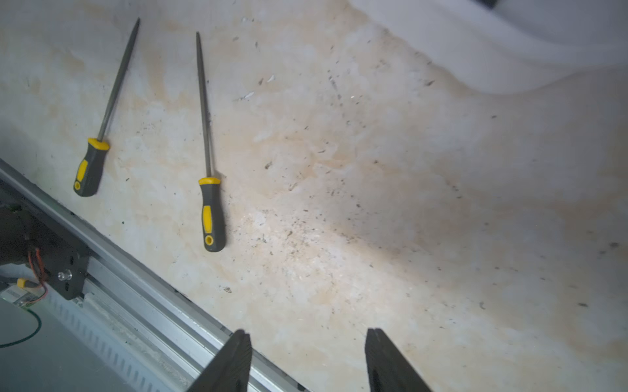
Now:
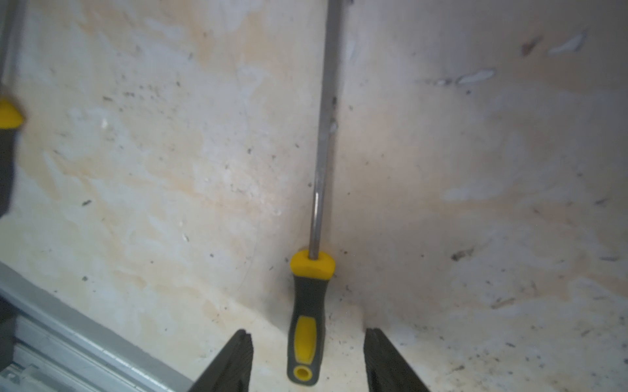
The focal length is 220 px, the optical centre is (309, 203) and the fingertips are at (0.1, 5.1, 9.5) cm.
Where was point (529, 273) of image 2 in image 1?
[296, 167]
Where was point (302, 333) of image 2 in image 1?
[206, 214]
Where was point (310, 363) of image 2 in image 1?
[211, 232]
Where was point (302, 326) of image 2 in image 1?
[205, 211]
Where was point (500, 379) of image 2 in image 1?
[311, 235]
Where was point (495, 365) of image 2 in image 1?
[304, 226]
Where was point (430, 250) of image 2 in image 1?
[256, 166]
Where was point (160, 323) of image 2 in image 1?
[154, 243]
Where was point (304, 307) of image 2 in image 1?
[206, 201]
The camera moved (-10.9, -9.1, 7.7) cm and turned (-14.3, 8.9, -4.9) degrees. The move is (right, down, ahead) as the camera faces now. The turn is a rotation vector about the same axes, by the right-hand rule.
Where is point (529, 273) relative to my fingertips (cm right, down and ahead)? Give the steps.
In image 1: (296, 167)
Lens distortion: small
Without the rotation = (296, 167) rotated by (14.3, -8.9, 4.9) degrees = (265, 103)
Shift in x = 265 - 529 = -264 px
Pixels from centre = 265 - 309 = -44 px
Depth = (focal length * move right - pixels from centre * move ahead) / shift = (220 * (-10.9) - (-44) * 7.7) / (-264) = (-2398 - (-338.8)) / (-264) = -2059.2 / (-264) = 7.8 cm
Right of the camera ≈ 7.8 cm
Down from the camera ≈ 2.3 cm
From the fingertips = (right, down, depth) - fingertips = (7.8, 2.3, 7.8) - (0.1, 5.1, 9.5) = (7.7, -2.8, -1.7) cm
Between the fingers? no
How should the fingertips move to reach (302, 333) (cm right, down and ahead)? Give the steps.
In image 1: (206, 214)
Lens distortion: small
Without the rotation = (206, 214) rotated by (14.3, -8.9, 4.9) degrees = (159, 145)
Shift in y = 145 - 333 = -188 px
Pixels from centre = 145 - 203 = -58 px
Depth = (focal length * move down - pixels from centre * move ahead) / shift = (220 * (-9.1) - (-58) * 7.7) / (-188) = (-2002 - (-446.6)) / (-188) = -1555.4 / (-188) = 8.3 cm
Right of the camera ≈ -0.3 cm
Down from the camera ≈ 4.5 cm
From the fingertips = (right, down, depth) - fingertips = (-0.3, 4.5, 8.3) - (0.1, 5.1, 9.5) = (-0.4, -0.6, -1.2) cm
Between the fingers? maybe
